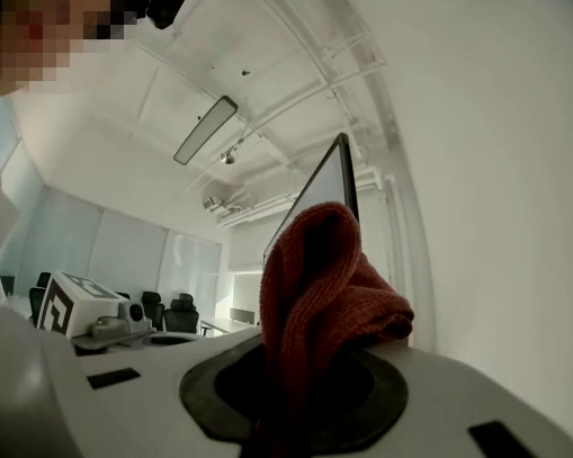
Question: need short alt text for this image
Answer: Wrist-camera view of a crumpled red cloth on a white table in a bright office.

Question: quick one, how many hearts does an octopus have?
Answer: An octopus has three hearts.

Question: Let me know the depth of the spot at pixel (242, 231). (in cm) Round it. Say it as you would aloud.
Answer: three hundred sixty-eight centimetres

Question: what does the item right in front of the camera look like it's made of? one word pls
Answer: Fabric

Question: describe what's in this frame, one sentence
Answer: A bunched reddish cloth sits in front of the camera on a white surface, with a dark-framed screen, a white box with black markings and black office chairs behind it in a white room with exposed ceiling pipes.

